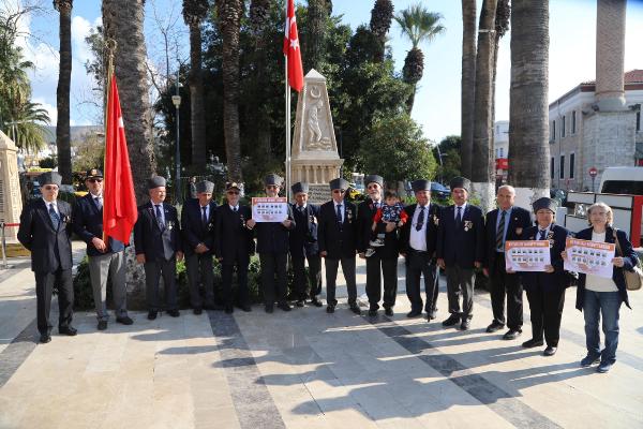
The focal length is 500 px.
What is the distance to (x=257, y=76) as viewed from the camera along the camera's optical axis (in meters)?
22.0

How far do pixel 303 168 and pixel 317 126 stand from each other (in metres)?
1.26

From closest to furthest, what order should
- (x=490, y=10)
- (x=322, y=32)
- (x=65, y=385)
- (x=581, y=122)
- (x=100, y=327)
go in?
1. (x=65, y=385)
2. (x=100, y=327)
3. (x=490, y=10)
4. (x=322, y=32)
5. (x=581, y=122)

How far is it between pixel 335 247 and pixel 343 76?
18.2m

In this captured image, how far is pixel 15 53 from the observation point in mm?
26750

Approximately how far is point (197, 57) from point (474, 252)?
1788cm

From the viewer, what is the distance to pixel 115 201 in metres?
6.29

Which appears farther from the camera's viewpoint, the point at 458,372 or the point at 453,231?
the point at 453,231

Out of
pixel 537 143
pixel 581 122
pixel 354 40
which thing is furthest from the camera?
pixel 581 122

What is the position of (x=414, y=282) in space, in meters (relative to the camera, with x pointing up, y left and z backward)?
(-0.94, -1.28, -6.83)

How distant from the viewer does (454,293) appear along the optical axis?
645cm

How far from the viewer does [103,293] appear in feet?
20.9

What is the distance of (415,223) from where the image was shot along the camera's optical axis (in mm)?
6691

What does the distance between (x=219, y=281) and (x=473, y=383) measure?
4.15m

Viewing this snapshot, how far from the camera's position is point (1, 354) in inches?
213

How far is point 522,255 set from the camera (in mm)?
5391

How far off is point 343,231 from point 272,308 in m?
1.49

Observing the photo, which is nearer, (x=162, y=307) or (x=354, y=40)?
(x=162, y=307)

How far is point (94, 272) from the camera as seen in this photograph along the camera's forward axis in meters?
6.41

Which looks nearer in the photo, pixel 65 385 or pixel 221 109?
pixel 65 385

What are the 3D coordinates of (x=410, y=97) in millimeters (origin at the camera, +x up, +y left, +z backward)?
(7209, -5497, -30500)

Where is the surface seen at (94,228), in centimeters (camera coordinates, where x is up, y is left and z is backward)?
(-18, 289, -633)

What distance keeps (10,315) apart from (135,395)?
3678 mm
